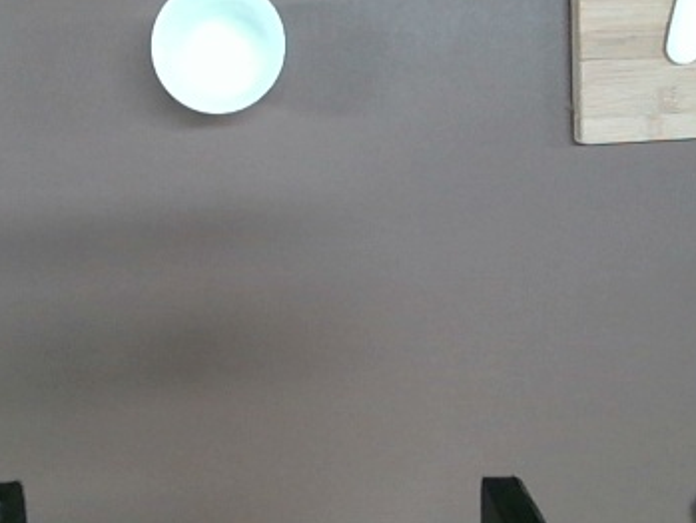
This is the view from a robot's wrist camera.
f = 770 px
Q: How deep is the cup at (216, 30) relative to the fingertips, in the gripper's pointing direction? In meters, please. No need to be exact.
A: 0.33
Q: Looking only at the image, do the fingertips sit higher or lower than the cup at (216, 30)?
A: lower
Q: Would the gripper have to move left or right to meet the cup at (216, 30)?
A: left
